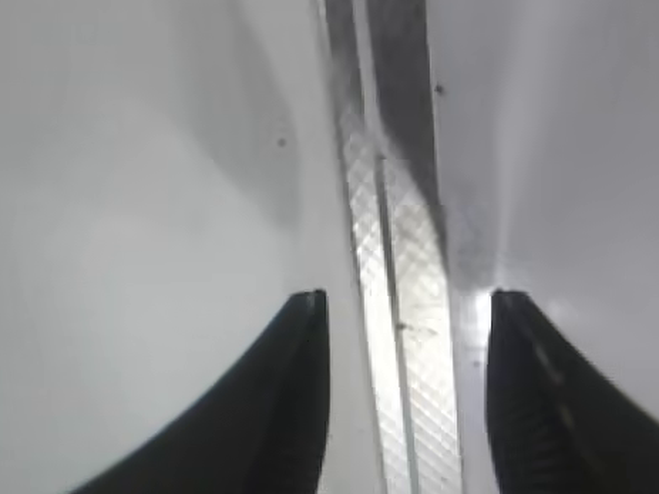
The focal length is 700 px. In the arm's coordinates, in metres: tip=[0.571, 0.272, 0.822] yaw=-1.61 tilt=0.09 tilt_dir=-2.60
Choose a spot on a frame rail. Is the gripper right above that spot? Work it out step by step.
Frame rail: pixel (396, 198)
Spot straight below the gripper: (403, 280)
Offset right in the image ≈ -0.002 m
Offset up in the image ≈ 0.019 m
Image right, in the arm's axes = (cos(yaw), sin(yaw)) = (cos(-1.61), sin(-1.61)) = (-0.039, -0.999)
Image up, in the arm's axes = (-sin(yaw), cos(yaw)) = (0.999, -0.039)
Move = offset right × image right + offset up × image up = -0.002 × (-0.039, -0.999) + 0.019 × (0.999, -0.039) = (0.019, 0.001) m
Target = tip + move = (0.571, 0.272) + (0.019, 0.001) = (0.590, 0.273) m
Distance to move = √(0.019² + 0.001²) = 0.019 m
Lined up (within 0.02 m)? 0.019 < 0.02, so yes
